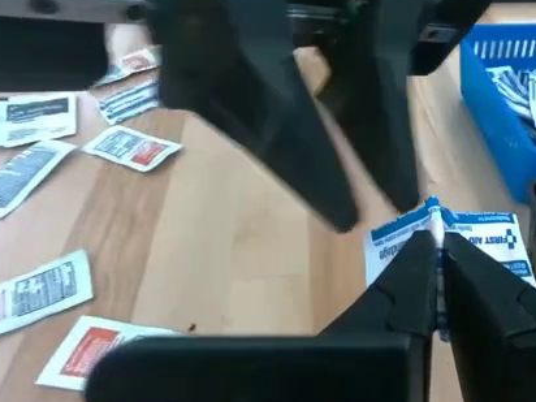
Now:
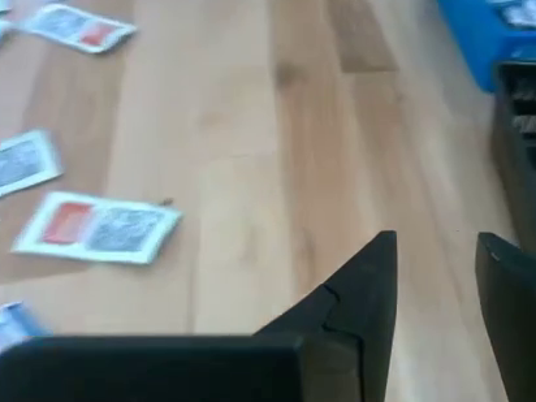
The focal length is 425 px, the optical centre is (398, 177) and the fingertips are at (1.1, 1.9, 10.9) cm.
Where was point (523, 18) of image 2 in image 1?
out of view
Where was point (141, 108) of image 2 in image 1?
[178, 226]
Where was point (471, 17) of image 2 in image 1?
[502, 130]
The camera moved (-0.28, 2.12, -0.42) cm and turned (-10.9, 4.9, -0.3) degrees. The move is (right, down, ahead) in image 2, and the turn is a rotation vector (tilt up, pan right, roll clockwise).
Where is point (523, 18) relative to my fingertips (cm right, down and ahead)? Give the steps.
In image 1: out of view, so can't triangulate
Depth by eye ≈ 28.9 cm
Right of the camera = (x - centre x) * depth / focal length = (523 - 398) * 28.9 / 425 = 8.5 cm
Down from the camera = (y - centre y) * depth / focal length = (18 - 177) * 28.9 / 425 = -10.8 cm
Offset = (right, down, depth) - fingertips = (8.5, -10.8, 28.9) - (1.1, 1.9, 10.9) = (7.4, -12.7, 18.0) cm
Between the fingers? no
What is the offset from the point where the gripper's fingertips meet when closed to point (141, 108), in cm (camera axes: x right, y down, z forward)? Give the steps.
In image 1: (178, 226)
Lens distortion: small
Without the rotation = (178, 226) rotated by (10.9, -4.9, 0.3) degrees = (130, 144)
Parallax in y = 144 - 108 = 36 px
Pixels from centre = 144 - 177 = -33 px
Depth = (focal length * move down - pixels from centre * move ahead) / parallax = (425 * 2.12 - (-33) * (-0.42)) / 36 = (901 - 13.86) / 36 = 887.14 / 36 = 24.6 cm
Right of the camera = (x - centre x) * depth / focal length = (141 - 398) * 24.6 / 425 = -14.9 cm
Down from the camera = (y - centre y) * depth / focal length = (108 - 177) * 24.6 / 425 = -4.0 cm
Offset = (right, down, depth) - fingertips = (-14.9, -4.0, 24.6) - (1.1, 1.9, 10.9) = (-16.0, -5.9, 13.7) cm
Between the fingers? no
